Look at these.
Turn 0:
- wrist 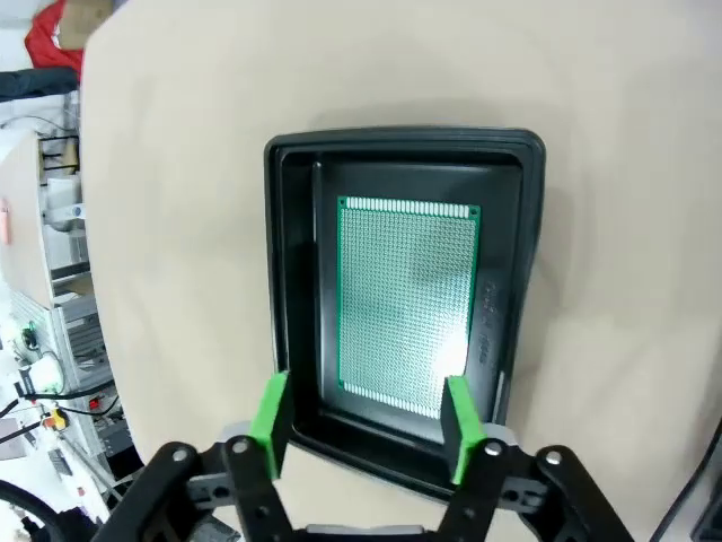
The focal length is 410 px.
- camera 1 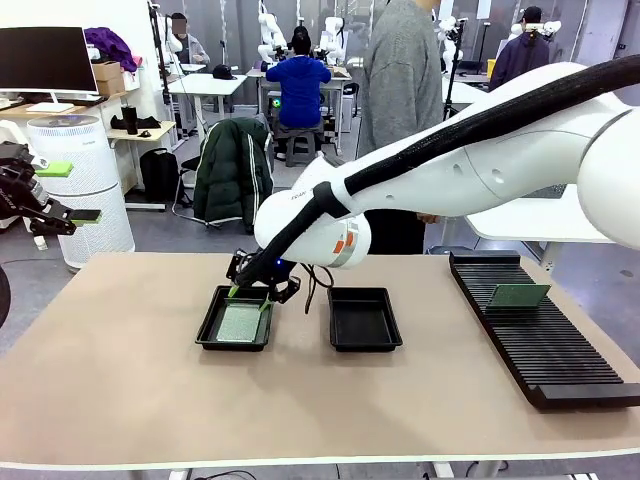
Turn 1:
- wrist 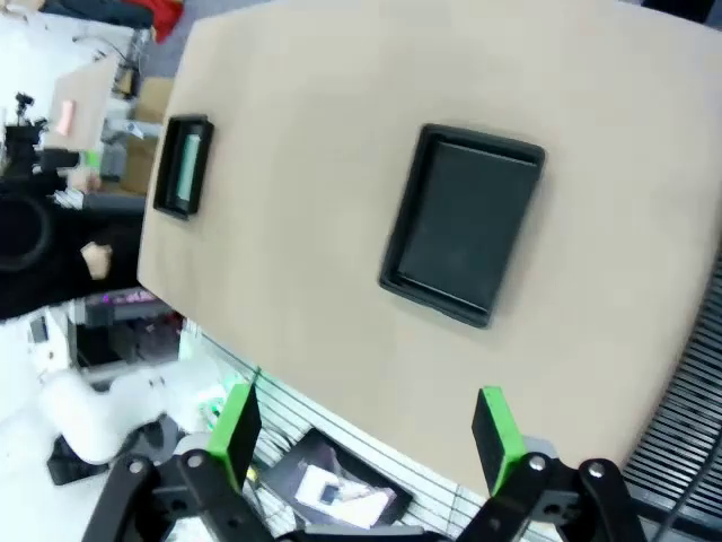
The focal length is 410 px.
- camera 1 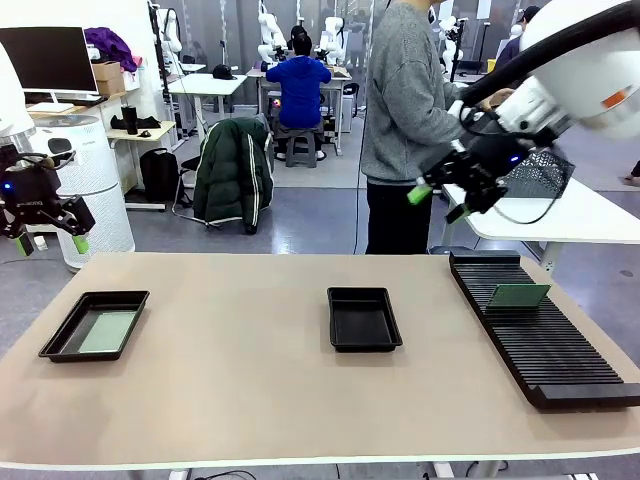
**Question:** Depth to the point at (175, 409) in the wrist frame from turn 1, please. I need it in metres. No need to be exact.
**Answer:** Roughly 0.78 m.

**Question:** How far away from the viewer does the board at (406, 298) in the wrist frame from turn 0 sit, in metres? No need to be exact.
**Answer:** 0.21 m, roughly.

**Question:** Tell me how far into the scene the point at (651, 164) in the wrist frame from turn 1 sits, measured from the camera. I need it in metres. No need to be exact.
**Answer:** 0.32 m from the camera.

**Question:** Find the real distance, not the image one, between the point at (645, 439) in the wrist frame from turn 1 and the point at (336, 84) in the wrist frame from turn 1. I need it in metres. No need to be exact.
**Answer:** Around 0.57 m.

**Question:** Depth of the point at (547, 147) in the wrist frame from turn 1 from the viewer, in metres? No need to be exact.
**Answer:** Close to 0.37 m.

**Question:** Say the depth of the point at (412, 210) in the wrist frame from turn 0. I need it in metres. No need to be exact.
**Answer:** Estimated at 0.20 m.

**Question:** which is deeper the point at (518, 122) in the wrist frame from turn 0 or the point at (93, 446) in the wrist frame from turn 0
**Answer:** The point at (93, 446) in the wrist frame from turn 0 is the more distant one.

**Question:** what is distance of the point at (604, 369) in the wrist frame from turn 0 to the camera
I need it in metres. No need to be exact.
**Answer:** The depth is 0.17 m.

